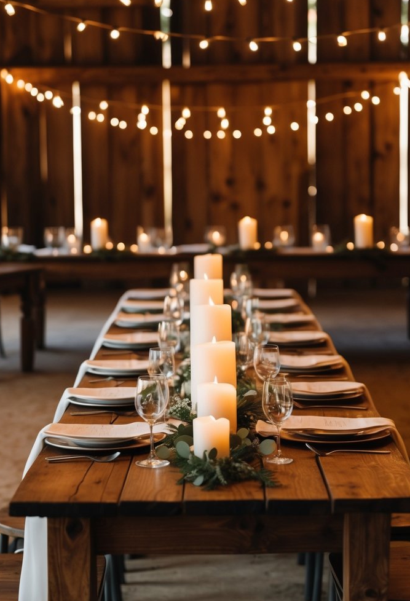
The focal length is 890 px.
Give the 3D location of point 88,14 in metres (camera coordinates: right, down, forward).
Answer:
(-1.23, -3.03, 9.39)

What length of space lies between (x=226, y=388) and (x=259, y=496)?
27cm

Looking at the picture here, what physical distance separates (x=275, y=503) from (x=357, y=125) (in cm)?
837

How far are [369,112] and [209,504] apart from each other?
8.45 m

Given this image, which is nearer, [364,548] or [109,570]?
[364,548]

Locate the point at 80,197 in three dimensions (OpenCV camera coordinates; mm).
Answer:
(-1371, -1138, 9843)

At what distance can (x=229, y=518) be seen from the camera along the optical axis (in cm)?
172

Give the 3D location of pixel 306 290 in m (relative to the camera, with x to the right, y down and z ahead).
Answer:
(1.09, -0.10, 9.55)

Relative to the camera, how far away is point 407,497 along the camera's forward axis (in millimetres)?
1655

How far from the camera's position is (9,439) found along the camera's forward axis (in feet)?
14.6

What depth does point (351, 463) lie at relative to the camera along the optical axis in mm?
1885

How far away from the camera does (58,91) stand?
31.4ft

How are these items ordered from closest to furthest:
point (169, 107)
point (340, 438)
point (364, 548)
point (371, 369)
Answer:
point (364, 548) < point (340, 438) < point (371, 369) < point (169, 107)

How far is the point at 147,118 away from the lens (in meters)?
9.63

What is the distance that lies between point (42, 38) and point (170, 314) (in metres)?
7.12

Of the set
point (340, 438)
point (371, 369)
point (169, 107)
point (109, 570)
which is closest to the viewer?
point (340, 438)

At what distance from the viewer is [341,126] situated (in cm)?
959

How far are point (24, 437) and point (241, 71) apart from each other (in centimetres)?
588

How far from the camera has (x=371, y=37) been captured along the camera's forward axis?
9427mm

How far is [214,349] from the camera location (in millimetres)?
1961

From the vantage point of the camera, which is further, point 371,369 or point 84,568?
point 371,369

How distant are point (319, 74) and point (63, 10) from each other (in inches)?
110
